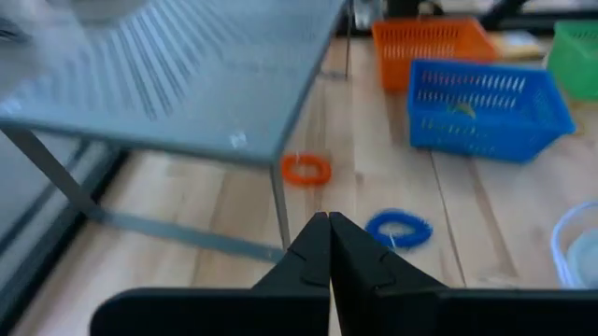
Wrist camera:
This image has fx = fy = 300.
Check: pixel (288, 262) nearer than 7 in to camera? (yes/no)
yes
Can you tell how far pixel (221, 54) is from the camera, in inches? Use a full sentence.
The distance between the lens and pixel (221, 54) is 9.7 in.
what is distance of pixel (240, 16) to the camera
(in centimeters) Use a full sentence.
Pixel (240, 16) is at a depth of 29.8 cm.
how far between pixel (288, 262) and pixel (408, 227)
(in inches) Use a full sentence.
Measured point to point, pixel (288, 262) and pixel (408, 227) are 9.3 in apart.
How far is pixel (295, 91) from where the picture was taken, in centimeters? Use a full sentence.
In camera coordinates, pixel (295, 91) has a depth of 20.5 cm.
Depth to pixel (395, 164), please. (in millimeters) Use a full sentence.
Relative to the camera, pixel (395, 164) sits at a depth of 337 mm.
